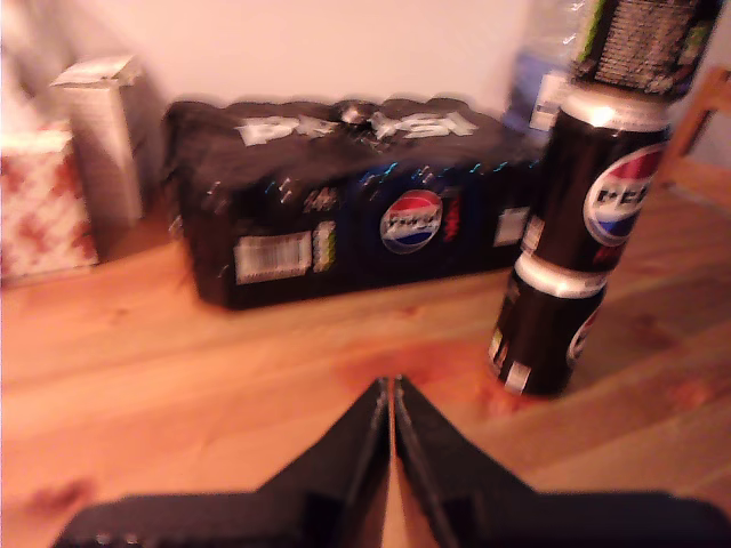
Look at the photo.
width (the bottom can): 0.06 metres
